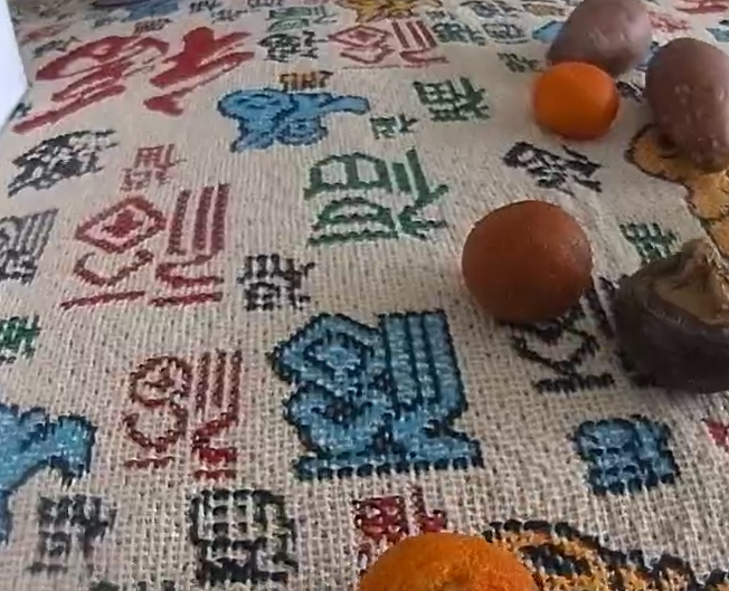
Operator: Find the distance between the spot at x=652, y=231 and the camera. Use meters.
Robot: 0.202
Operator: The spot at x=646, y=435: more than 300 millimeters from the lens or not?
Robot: No
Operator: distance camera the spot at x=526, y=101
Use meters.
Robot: 0.269
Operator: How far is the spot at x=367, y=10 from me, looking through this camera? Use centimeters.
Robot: 37.4
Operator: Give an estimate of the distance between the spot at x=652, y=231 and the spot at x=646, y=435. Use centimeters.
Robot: 8.2
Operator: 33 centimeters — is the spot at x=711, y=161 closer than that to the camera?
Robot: Yes
